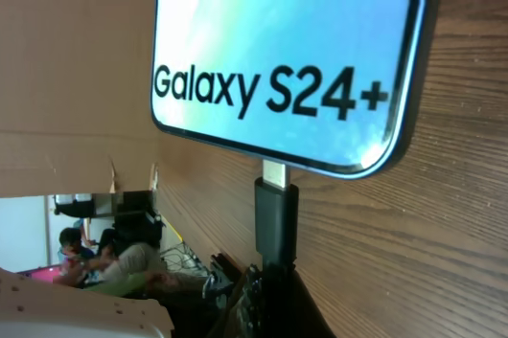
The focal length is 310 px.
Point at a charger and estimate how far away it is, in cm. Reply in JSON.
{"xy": [275, 215], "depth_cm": 8.6}
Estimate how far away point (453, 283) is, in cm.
24.7
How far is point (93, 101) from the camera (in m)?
0.735
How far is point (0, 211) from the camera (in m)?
3.060
